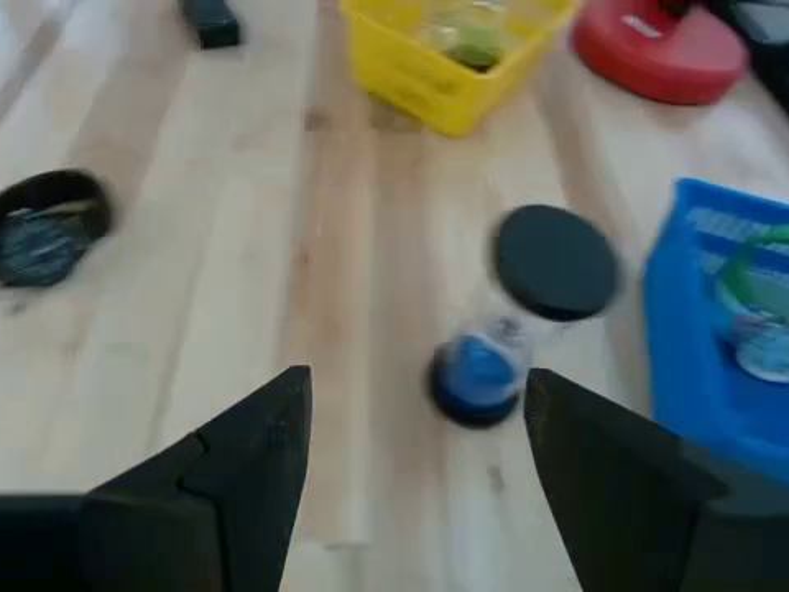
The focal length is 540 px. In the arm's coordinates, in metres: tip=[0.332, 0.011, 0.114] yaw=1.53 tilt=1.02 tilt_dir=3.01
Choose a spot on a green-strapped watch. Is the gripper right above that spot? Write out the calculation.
Green-strapped watch: at (779, 326)
Spot straight below the gripper: (350, 544)
Gap right in the picture ≈ 0.206 m
Gap up in the picture ≈ 0.098 m
Picture right, in the arm's axes = (cos(yaw), sin(yaw)) = (cos(1.53), sin(1.53)) = (0.041, 0.999)
Picture up, in the arm's axes = (-sin(yaw), cos(yaw)) = (-0.999, 0.041)
Move = gap right × picture right + gap up × picture up = 0.206 × (0.041, 0.999) + 0.098 × (-0.999, 0.041) = (-0.089, 0.210) m
Target = tip + move = (0.332, 0.011) + (-0.089, 0.210) = (0.243, 0.221) m
Length of the move = √((-0.089)² + 0.210²) = 0.228 m
Lined up (within 0.02 m)? 0.228 ≥ 0.02, so no
